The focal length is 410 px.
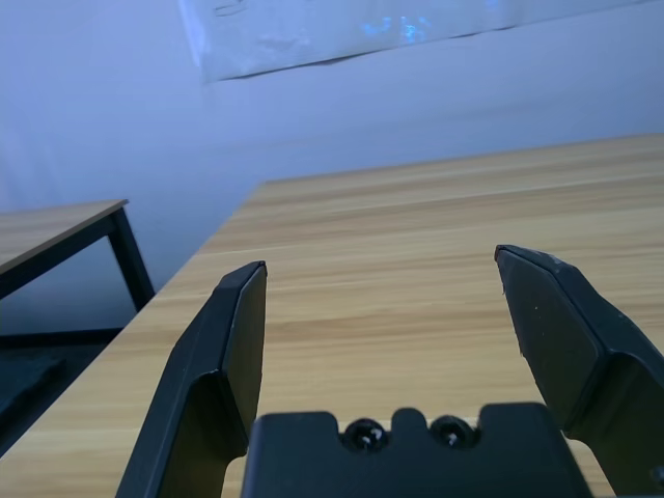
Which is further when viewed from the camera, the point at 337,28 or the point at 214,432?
the point at 337,28

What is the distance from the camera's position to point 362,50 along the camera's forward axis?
1087 millimetres

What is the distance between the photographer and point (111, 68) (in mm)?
1214

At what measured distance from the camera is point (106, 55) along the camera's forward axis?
120.1cm

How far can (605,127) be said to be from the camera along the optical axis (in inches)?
41.74

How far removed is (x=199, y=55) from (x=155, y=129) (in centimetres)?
27.0

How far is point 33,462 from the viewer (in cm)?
32.2

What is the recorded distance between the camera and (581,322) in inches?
3.30

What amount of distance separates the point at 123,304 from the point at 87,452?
1390 mm

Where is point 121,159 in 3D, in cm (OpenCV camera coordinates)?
(-68.8, -29.6, 132.3)

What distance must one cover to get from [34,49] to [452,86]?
1241 mm

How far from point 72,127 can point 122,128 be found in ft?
0.59

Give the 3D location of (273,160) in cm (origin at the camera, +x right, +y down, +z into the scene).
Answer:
(-18.1, -27.3, 124.2)

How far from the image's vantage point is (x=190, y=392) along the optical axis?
0.247ft

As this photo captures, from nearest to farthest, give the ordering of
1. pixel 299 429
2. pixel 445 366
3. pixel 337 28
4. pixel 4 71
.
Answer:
1. pixel 299 429
2. pixel 445 366
3. pixel 337 28
4. pixel 4 71

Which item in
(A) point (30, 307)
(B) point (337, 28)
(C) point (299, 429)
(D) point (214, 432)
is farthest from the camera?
(A) point (30, 307)

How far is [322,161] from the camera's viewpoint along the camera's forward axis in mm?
1217

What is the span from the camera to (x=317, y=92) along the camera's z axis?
3.747 feet

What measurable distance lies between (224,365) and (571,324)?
2.88 inches

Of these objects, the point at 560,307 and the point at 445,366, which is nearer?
the point at 560,307

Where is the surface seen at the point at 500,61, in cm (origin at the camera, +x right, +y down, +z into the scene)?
(43.0, -48.3, 103.9)

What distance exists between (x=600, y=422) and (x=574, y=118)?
120.2 cm

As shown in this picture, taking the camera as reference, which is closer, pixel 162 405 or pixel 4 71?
pixel 162 405
